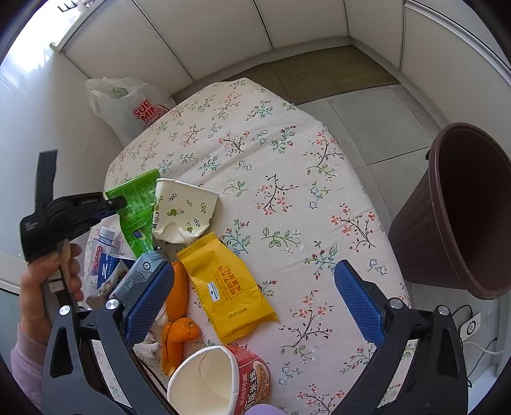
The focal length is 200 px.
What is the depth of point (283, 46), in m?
0.68
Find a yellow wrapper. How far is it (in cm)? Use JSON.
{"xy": [230, 287], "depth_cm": 20.6}
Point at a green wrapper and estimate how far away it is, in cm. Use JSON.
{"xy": [137, 194], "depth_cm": 25.8}
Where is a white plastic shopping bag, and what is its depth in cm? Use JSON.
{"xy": [134, 105], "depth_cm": 60.7}
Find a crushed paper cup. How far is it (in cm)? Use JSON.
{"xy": [185, 210], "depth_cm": 24.9}
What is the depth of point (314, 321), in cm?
17.8
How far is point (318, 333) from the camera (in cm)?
17.2
